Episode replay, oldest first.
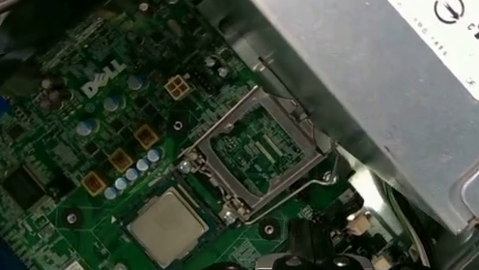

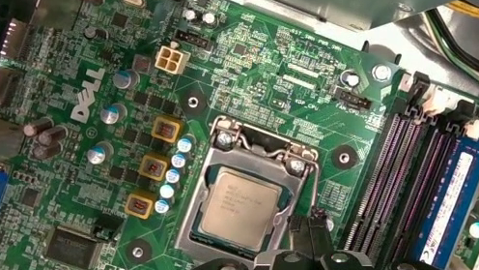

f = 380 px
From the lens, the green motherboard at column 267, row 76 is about 7.0 inches away.
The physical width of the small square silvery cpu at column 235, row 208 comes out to 1.2 inches.
